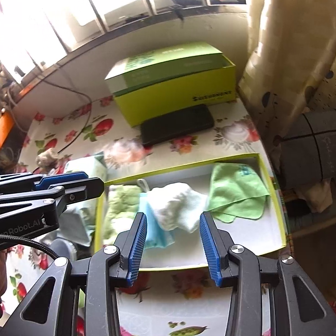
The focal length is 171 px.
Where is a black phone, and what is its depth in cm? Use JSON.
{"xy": [177, 127], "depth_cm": 35.4}
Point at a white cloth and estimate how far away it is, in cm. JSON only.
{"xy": [177, 206], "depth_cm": 22.8}
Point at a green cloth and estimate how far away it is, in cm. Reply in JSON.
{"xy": [236, 192], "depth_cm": 24.5}
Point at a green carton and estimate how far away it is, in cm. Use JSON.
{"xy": [175, 81], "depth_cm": 31.7}
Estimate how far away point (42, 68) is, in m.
0.376
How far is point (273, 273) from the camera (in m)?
0.061
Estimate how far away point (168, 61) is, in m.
0.278
